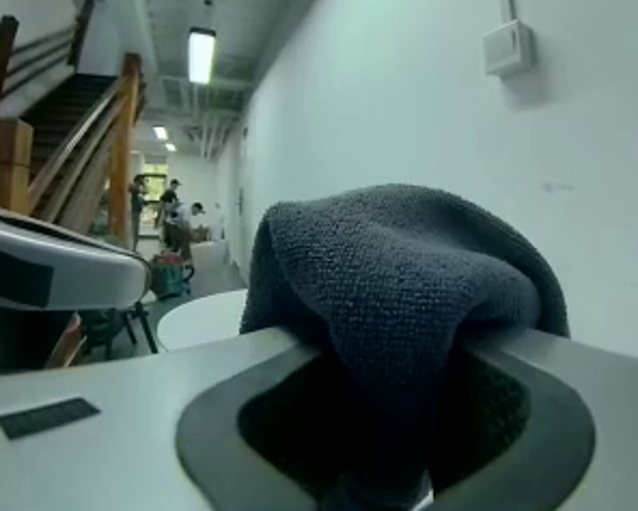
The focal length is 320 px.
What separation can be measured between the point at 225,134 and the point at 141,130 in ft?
3.498

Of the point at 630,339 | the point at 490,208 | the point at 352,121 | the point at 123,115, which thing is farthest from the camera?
the point at 123,115

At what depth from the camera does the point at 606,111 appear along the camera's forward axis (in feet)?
1.062

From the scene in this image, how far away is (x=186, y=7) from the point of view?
7.060 ft

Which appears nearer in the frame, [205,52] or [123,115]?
[205,52]

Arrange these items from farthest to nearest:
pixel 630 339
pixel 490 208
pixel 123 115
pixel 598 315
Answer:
pixel 123 115, pixel 490 208, pixel 598 315, pixel 630 339

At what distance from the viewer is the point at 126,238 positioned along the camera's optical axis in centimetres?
291.1

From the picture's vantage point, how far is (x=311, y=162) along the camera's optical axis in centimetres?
159.2

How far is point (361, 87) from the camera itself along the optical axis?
40.83 inches

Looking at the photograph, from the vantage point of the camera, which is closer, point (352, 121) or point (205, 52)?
point (352, 121)

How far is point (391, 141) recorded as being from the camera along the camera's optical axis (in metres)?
0.894

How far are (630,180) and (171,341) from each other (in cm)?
90.2

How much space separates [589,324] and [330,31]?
4.884 feet

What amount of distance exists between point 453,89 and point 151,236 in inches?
165.10

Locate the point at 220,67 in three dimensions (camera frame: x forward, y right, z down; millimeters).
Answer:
(3246, -1183, -1982)

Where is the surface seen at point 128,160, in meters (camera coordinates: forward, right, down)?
(2.812, -1.766, -0.753)

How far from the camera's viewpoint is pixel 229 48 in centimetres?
287.9

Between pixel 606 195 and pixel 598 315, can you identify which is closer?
pixel 606 195

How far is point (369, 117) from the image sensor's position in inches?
39.48

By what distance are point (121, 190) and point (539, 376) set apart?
11.028 ft

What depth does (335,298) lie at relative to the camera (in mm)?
87

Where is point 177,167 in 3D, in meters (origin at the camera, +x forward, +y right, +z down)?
(4.180, -1.885, -1.062)

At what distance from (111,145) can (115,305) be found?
309.3 centimetres
